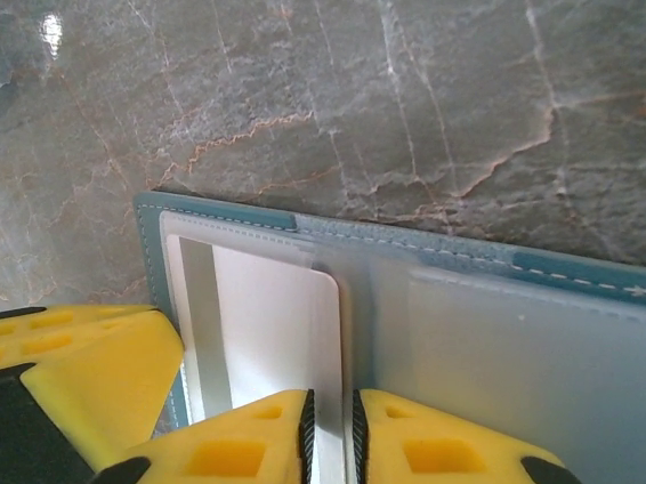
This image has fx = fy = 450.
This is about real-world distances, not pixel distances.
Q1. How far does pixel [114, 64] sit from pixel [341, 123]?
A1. 7.1 centimeters

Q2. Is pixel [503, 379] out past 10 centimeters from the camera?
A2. no

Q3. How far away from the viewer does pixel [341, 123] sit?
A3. 8.1 centimeters

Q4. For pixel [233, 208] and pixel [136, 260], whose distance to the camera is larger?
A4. pixel [136, 260]

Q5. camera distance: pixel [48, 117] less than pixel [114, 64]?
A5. no

